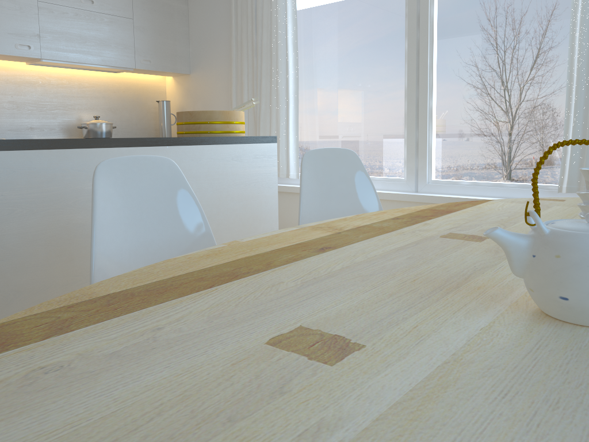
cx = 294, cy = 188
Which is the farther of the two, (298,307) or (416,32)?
(416,32)

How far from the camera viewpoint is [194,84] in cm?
484

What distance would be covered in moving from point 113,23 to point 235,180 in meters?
2.39

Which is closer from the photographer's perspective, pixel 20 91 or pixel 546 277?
pixel 546 277

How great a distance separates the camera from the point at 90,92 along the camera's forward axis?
4.51m

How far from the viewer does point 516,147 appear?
3.12m

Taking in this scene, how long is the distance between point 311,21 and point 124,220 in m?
3.09

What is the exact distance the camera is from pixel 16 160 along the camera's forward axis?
1809mm

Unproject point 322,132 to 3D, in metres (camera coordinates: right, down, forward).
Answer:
(0.22, -0.45, 4.05)

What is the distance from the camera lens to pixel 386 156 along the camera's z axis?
370 centimetres

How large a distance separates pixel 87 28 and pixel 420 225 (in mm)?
3696

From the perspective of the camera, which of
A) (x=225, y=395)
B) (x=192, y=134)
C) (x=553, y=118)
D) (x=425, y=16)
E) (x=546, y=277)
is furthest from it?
(x=425, y=16)

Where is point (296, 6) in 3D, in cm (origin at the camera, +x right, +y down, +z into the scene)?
(2, -142, 396)

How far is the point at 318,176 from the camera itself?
6.32ft

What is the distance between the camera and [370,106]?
3.75 meters

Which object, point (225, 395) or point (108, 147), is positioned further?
point (108, 147)

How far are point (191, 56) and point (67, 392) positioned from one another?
469 centimetres

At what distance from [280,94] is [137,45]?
54.9 inches

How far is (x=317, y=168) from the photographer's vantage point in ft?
6.34

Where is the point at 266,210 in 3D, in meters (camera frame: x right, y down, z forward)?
(-0.16, 0.12, 2.84)

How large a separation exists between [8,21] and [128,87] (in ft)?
4.27

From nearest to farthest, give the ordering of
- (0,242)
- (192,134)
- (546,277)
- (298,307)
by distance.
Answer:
(546,277) → (298,307) → (0,242) → (192,134)

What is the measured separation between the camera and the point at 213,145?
2515 mm
